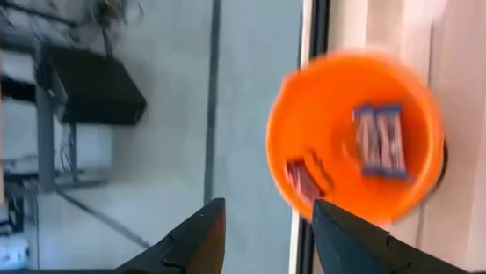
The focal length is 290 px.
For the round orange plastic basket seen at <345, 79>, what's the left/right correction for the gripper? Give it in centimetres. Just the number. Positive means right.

10

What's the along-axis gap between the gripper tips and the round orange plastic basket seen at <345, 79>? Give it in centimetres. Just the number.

22

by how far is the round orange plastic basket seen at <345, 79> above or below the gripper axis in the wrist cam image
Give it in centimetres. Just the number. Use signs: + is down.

-3

